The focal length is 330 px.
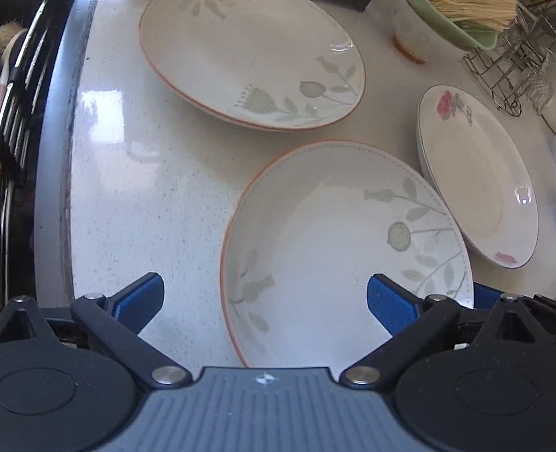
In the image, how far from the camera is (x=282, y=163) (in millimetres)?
194

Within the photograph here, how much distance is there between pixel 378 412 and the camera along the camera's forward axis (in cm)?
5.1

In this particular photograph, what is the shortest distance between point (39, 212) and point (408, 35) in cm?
39.4

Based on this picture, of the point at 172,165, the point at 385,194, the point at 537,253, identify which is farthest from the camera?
the point at 537,253

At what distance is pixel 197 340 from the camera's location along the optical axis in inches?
6.92

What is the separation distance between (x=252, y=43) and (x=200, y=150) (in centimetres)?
12.4

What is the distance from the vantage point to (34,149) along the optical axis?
0.248m

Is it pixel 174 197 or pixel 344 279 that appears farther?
pixel 344 279

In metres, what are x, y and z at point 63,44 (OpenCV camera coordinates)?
(-0.179, -0.148, 0.201)

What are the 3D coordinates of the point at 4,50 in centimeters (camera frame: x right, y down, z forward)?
(-28.9, -17.9, 21.8)

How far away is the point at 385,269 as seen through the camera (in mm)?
232

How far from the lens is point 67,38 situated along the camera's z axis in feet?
0.665

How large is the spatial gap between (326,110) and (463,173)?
17.1cm

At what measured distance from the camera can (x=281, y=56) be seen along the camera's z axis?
267 millimetres

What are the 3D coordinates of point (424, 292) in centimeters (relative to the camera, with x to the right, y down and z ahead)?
(11.3, 5.3, 23.4)

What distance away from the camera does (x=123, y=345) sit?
6.9 cm

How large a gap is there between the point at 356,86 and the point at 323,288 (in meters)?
0.162

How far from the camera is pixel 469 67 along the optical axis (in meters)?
0.414

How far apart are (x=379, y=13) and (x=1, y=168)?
0.481m

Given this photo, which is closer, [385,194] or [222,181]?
[222,181]

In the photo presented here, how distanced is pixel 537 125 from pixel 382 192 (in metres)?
0.528

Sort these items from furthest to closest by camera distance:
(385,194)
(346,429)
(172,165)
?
(385,194) > (172,165) > (346,429)

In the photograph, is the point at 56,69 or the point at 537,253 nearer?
the point at 56,69
